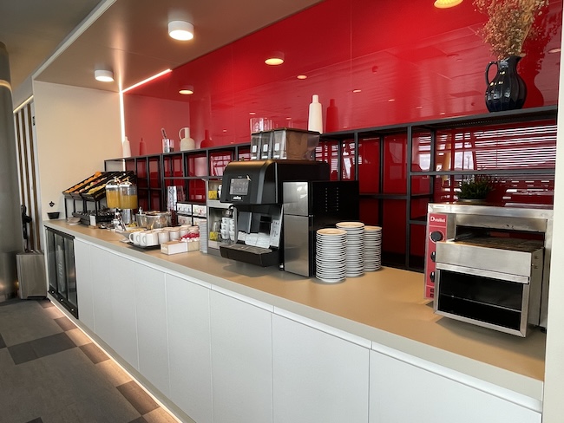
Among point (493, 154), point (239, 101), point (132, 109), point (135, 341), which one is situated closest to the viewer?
point (493, 154)

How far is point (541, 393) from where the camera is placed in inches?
32.2

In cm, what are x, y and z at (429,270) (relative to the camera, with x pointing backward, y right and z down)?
(-130, 51, 21)

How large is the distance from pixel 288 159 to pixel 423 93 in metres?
0.75

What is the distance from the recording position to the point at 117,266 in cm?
253

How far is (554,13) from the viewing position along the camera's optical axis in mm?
1424

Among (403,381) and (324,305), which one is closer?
(403,381)

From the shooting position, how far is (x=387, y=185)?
6.66 ft

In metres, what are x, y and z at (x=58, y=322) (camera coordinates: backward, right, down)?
(-3.66, -2.19, 1.08)

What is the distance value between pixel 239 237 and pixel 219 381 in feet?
2.29

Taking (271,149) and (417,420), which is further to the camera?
(271,149)

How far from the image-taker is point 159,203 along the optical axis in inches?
159

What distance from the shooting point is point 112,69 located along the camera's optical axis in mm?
3637

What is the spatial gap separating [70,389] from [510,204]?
108 inches

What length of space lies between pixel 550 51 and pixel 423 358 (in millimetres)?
1290

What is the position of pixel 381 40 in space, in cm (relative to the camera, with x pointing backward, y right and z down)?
(-199, 53, -92)

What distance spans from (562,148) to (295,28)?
6.66ft

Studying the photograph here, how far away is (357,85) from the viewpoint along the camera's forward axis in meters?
2.13

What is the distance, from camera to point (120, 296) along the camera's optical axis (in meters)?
2.52

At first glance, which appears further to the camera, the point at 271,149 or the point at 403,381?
the point at 271,149

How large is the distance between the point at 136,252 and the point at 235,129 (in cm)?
128

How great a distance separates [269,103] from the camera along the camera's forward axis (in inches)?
105

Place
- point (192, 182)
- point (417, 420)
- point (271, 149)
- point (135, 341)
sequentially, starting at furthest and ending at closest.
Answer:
point (192, 182), point (135, 341), point (271, 149), point (417, 420)
